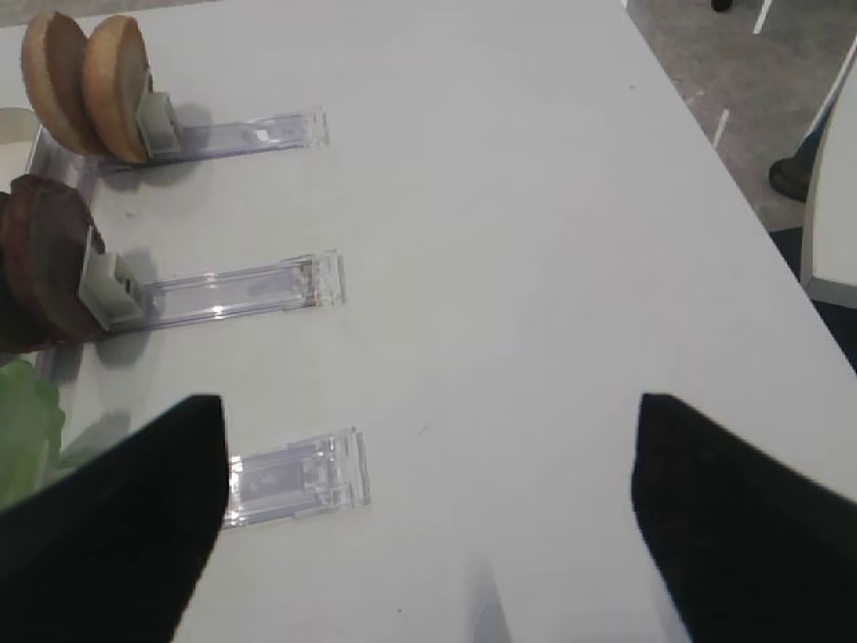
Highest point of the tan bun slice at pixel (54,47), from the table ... 10.6 cm
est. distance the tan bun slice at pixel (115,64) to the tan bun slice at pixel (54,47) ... 3.5 cm
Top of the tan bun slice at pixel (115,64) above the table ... 9.0 cm
